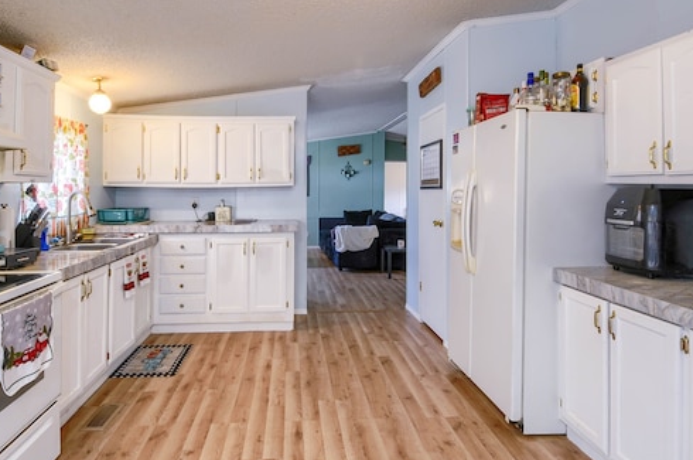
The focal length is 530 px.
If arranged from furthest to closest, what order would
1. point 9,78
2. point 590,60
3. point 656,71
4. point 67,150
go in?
point 67,150, point 590,60, point 9,78, point 656,71

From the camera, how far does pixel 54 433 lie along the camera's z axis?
7.82ft

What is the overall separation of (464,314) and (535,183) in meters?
1.10

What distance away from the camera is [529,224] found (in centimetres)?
274

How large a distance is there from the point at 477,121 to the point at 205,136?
9.10ft

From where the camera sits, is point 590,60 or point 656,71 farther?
point 590,60

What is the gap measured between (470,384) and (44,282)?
262cm

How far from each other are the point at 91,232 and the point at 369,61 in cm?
283

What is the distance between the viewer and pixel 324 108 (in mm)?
7568

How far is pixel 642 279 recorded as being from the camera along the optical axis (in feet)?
7.70

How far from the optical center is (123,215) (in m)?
4.92

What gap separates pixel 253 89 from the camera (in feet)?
18.2

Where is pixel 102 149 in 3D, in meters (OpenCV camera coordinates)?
(-2.34, -0.77, 5.11)

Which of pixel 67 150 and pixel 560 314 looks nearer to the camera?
pixel 560 314

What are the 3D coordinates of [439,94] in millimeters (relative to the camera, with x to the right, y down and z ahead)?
(819, -1198, 4776)

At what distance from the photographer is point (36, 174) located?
10.1 ft

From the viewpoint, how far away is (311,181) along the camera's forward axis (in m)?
12.2

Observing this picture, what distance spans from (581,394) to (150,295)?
11.7ft

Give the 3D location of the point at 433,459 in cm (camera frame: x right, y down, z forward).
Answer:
(42, 110, 250)

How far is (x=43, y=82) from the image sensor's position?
310 cm

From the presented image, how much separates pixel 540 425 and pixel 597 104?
1.70 meters

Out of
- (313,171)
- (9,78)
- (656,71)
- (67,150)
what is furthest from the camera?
(313,171)
